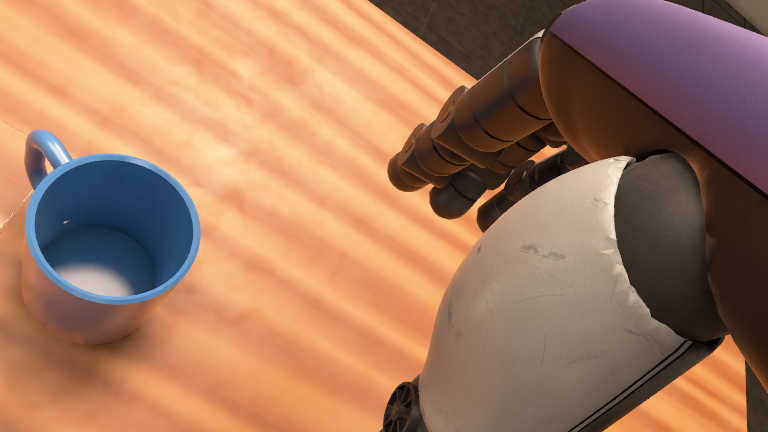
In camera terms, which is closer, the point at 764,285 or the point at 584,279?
the point at 764,285

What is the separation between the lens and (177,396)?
397 mm

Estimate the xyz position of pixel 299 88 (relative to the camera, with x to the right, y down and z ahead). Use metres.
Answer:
(-0.073, -0.110, 0.546)

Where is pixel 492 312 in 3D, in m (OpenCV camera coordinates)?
(0.024, 0.021, 0.137)

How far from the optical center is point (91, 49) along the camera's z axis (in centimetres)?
46.3

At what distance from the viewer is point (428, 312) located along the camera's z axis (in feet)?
1.703

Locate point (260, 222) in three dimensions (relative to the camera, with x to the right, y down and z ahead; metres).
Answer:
(-0.093, 0.005, 0.475)

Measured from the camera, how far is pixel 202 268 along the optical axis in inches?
17.25

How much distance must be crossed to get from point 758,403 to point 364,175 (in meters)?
2.208

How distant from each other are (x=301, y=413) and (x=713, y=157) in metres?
0.368

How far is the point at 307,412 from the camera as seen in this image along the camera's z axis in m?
0.434

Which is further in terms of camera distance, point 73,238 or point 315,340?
point 315,340

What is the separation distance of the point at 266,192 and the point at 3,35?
0.208 metres

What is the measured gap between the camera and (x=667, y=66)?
5.42 inches

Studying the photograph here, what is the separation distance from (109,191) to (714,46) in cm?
32.9

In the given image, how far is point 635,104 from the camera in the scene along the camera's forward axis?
0.141 metres

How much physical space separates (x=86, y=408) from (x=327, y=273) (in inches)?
7.40

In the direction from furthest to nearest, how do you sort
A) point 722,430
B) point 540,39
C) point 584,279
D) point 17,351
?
point 722,430 → point 17,351 → point 540,39 → point 584,279

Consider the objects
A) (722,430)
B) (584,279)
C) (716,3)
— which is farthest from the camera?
(716,3)

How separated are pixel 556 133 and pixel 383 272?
25.6cm

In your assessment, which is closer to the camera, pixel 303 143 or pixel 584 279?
pixel 584 279

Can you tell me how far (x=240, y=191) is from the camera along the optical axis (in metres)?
0.477

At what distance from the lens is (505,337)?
0.444 ft
